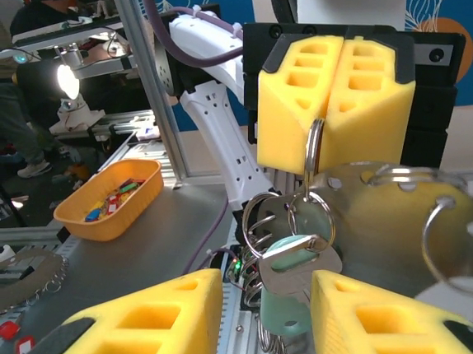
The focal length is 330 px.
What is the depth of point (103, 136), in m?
1.223
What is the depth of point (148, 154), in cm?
100.5
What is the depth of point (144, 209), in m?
0.754
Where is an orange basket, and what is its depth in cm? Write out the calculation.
Location: (72, 211)
Edge pixels: (72, 233), (159, 163)
Size in the image = √((159 − 72)² + (233 − 163)²) = 112 px
Actual size ≈ 24.8 cm
Depth = focal length × actual size ÷ size in the image = 330 × 24.8 ÷ 112 = 73.1 cm
